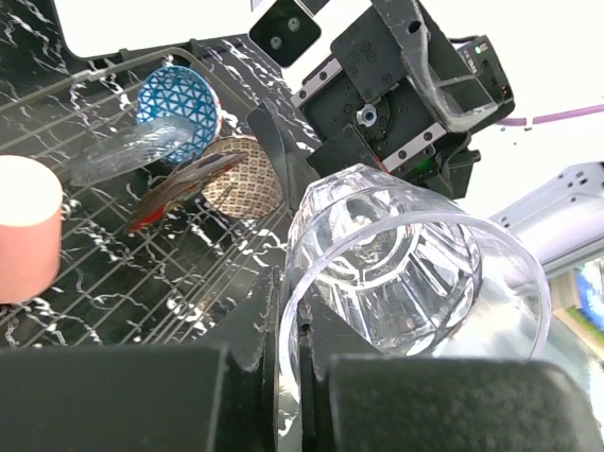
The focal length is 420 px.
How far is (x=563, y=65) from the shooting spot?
0.712 m

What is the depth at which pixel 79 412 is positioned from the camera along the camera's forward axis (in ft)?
0.099

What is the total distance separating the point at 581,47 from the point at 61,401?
0.875 m

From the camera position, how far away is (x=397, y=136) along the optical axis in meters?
0.281

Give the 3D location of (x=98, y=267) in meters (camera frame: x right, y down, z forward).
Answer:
(-0.225, 0.046, 0.451)

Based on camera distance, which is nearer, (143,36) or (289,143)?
(289,143)

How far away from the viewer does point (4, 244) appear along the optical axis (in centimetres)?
30.1

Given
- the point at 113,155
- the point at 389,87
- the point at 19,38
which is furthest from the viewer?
the point at 19,38

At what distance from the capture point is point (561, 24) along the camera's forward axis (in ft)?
2.237

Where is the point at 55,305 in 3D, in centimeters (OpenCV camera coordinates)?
(-24.8, 8.0, 41.1)

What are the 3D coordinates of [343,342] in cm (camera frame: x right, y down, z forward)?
(0.8, 2.4, 8.4)

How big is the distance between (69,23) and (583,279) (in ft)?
3.805

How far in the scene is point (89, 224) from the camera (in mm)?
471

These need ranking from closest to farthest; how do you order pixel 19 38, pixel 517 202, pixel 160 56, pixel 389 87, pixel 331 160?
pixel 389 87, pixel 331 160, pixel 19 38, pixel 160 56, pixel 517 202

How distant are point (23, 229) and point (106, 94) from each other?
13.70 inches

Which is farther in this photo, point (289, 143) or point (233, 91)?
point (233, 91)

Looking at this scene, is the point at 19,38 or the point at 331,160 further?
the point at 19,38

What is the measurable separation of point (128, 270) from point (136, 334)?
0.076 metres

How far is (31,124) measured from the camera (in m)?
0.493

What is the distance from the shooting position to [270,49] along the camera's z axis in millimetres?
295

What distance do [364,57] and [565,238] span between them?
829 millimetres

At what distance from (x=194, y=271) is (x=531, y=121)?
404 mm

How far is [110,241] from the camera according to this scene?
475 millimetres
